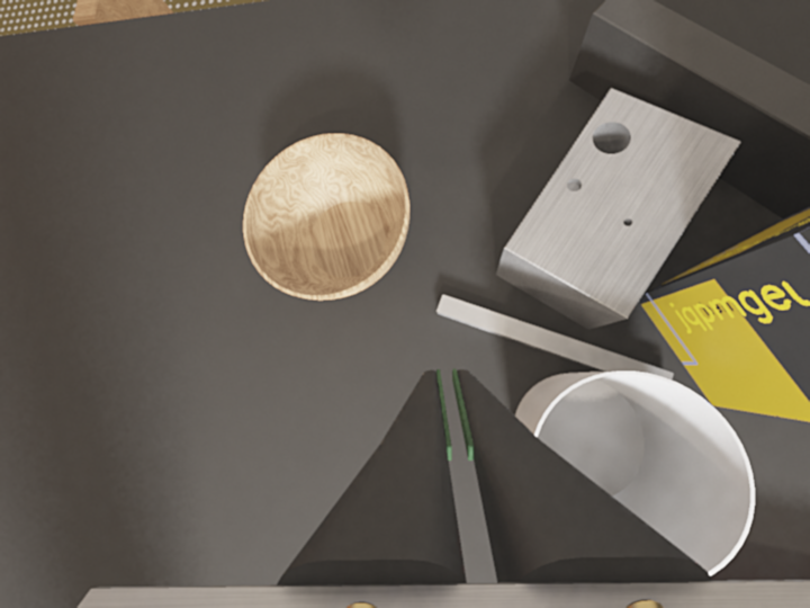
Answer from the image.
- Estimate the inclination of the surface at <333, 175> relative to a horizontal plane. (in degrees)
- Approx. 58°
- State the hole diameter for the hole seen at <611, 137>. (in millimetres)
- Approx. 20 mm
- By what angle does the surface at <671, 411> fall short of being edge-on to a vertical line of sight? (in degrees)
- Approx. 2°
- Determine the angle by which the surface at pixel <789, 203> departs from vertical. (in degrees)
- Approx. 0°
